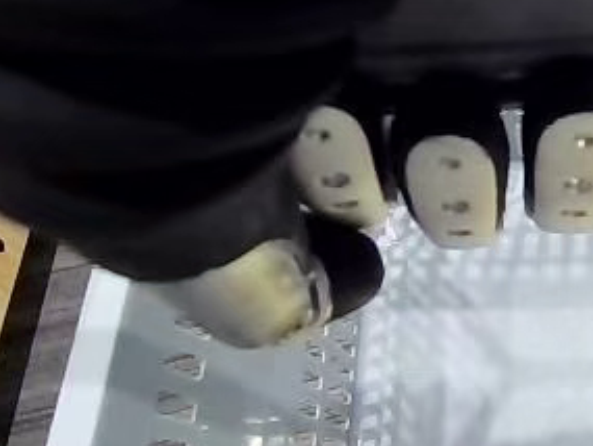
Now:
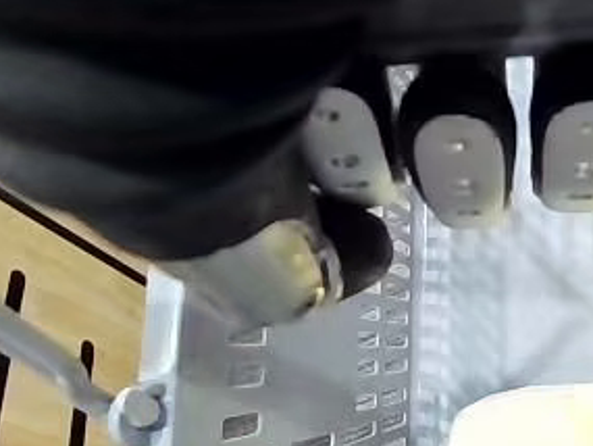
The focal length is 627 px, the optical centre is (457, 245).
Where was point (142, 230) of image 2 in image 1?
on the gripper
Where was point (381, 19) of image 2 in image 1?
on the gripper
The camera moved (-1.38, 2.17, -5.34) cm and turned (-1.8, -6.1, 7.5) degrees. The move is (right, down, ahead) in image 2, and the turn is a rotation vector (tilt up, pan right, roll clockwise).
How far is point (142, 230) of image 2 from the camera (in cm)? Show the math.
In image 1: it moves with the camera, so can't triangulate
Depth: about 7.0 cm
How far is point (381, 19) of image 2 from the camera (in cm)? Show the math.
In image 1: it moves with the camera, so can't triangulate
Depth: about 7.2 cm
